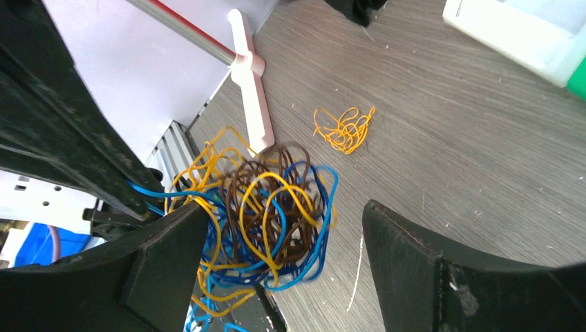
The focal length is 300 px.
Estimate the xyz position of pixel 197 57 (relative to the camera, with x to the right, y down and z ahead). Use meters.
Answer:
(-0.190, -0.231, 0.615)

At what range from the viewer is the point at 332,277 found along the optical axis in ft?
0.927

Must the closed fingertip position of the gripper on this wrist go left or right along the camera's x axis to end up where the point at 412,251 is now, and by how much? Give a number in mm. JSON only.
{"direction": "right", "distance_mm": 40}

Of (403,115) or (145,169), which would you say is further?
(403,115)

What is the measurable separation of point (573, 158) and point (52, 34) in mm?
288

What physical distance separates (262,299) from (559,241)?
265mm

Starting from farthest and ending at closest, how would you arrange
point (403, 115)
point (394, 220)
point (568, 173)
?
point (403, 115) > point (568, 173) > point (394, 220)

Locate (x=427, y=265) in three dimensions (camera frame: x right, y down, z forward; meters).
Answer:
(0.038, 0.026, 0.082)

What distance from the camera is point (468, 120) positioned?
0.250 metres

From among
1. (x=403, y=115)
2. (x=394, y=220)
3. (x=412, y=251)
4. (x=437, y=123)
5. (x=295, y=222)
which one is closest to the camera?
(x=412, y=251)

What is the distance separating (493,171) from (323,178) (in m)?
0.159

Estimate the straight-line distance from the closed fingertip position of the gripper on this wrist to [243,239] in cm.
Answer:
2.6

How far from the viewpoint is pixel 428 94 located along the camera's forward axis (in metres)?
0.283

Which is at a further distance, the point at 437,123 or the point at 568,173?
the point at 437,123

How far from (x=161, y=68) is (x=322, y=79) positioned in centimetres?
37.3

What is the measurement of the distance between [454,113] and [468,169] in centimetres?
5.5

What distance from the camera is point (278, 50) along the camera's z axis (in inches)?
19.01

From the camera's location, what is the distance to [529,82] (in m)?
0.230

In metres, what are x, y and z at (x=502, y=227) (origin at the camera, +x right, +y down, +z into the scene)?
(0.151, 0.041, 0.209)

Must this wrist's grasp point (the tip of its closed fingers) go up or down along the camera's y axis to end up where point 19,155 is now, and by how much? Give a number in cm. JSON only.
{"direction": "up", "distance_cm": 2.4}

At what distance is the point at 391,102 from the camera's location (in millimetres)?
307

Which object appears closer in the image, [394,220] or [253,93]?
[394,220]

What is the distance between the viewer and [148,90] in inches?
23.92

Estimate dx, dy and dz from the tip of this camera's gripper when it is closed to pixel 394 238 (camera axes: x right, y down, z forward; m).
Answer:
(0.040, 0.007, -0.043)

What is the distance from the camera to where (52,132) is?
99 mm

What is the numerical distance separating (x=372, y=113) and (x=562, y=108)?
0.496 feet

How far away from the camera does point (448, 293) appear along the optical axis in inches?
2.78
